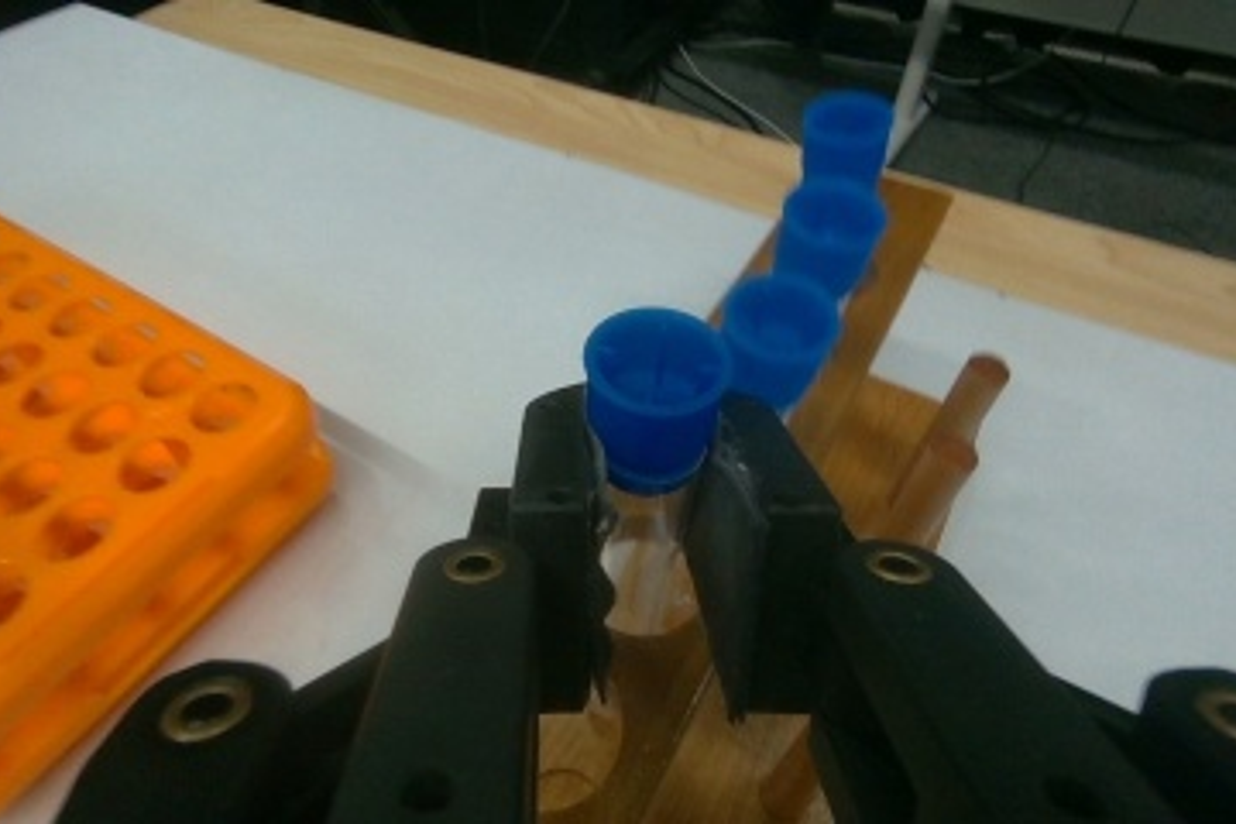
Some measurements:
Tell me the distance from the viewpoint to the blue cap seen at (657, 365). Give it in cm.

~7.6 centimeters.

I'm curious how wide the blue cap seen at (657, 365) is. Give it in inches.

~0.5 inches.

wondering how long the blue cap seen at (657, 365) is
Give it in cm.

~1.9 centimeters.

